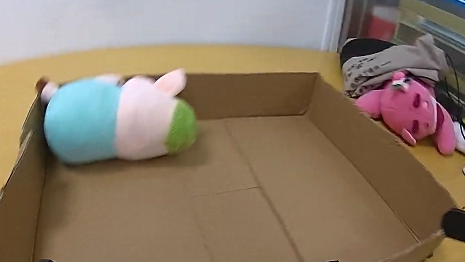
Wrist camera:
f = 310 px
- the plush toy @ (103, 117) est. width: 10.0 centimeters
